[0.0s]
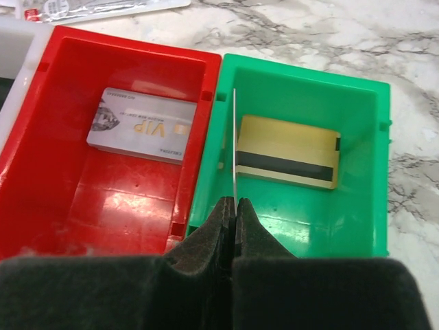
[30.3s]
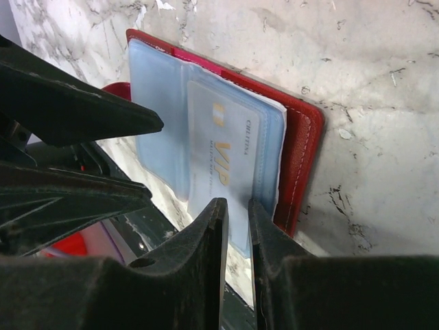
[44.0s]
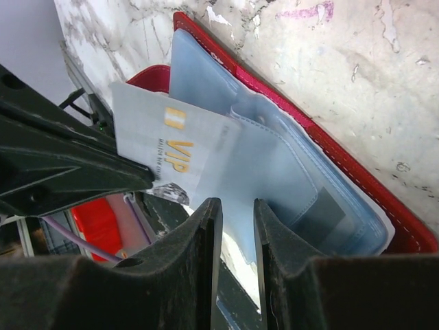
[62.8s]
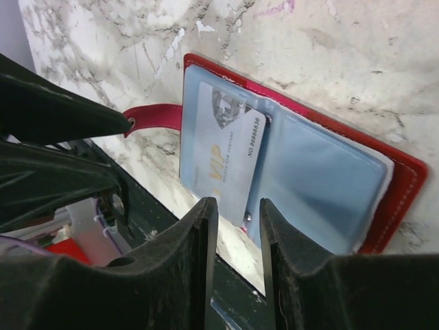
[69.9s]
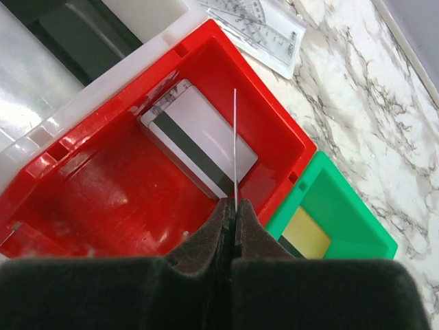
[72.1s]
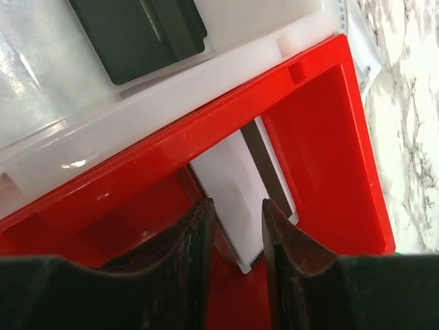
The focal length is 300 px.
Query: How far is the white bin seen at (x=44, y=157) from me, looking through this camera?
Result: The distance between the lens and the white bin seen at (x=44, y=157) is 66 mm.
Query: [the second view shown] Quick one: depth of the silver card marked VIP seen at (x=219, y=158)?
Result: The range from the camera to the silver card marked VIP seen at (x=219, y=158) is 159 mm.
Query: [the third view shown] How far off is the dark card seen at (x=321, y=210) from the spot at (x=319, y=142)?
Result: From the spot at (x=319, y=142) to the dark card seen at (x=321, y=210) it is 26 mm.
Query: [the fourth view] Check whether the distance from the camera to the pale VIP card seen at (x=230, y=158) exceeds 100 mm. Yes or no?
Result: Yes.
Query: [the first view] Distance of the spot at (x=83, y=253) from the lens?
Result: The z-distance from the camera to the spot at (x=83, y=253) is 249 mm.
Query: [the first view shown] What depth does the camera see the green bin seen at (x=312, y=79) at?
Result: The distance between the lens and the green bin seen at (x=312, y=79) is 203 mm.
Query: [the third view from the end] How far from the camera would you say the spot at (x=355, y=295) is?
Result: The distance between the camera and the spot at (x=355, y=295) comes out to 29 mm.
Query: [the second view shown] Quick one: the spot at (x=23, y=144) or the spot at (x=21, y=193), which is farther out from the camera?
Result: Measured from the camera, the farther of the spot at (x=21, y=193) and the spot at (x=23, y=144) is the spot at (x=23, y=144).
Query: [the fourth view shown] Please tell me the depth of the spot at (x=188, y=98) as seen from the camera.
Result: Relative to the camera, the spot at (x=188, y=98) sits at a depth of 199 mm.
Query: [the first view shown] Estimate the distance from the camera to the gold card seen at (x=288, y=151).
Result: The distance from the camera to the gold card seen at (x=288, y=151) is 252 mm.
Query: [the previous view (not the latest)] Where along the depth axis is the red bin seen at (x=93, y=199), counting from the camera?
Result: Looking through the camera, the red bin seen at (x=93, y=199) is about 222 mm away.
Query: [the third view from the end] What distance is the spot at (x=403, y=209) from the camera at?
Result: The camera sees the spot at (x=403, y=209) at a depth of 118 mm.
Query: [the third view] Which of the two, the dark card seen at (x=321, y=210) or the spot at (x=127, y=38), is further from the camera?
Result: Comparing the dark card seen at (x=321, y=210) with the spot at (x=127, y=38), the object at greater depth is the spot at (x=127, y=38).
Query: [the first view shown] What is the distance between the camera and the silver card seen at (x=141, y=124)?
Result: The camera depth at the silver card seen at (x=141, y=124) is 262 mm.
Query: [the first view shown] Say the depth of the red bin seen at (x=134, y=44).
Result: Looking through the camera, the red bin seen at (x=134, y=44) is about 218 mm away.
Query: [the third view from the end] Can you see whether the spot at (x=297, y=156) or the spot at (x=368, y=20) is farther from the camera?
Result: Depth comparison of the spot at (x=297, y=156) and the spot at (x=368, y=20): the farther is the spot at (x=297, y=156).
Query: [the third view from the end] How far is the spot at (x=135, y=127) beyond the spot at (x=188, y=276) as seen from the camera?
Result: Seen from the camera, the spot at (x=135, y=127) lies further off than the spot at (x=188, y=276) by about 143 mm.
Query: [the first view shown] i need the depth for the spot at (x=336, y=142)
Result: From where the picture was taken, the spot at (x=336, y=142) is about 249 mm away.
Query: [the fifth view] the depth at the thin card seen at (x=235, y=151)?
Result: The camera depth at the thin card seen at (x=235, y=151) is 253 mm.
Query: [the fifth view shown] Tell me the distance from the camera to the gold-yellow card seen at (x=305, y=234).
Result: The camera is separated from the gold-yellow card seen at (x=305, y=234) by 282 mm.
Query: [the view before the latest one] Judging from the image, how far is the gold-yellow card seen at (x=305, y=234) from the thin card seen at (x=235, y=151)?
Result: distance from the gold-yellow card seen at (x=305, y=234) to the thin card seen at (x=235, y=151) is roughly 109 mm
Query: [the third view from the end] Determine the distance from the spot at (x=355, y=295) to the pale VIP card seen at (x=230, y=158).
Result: The straight-line distance between the spot at (x=355, y=295) and the pale VIP card seen at (x=230, y=158) is 159 mm.
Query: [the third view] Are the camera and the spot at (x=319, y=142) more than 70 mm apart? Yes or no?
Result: Yes.
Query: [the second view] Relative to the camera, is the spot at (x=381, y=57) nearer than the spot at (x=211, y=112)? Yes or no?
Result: Yes.
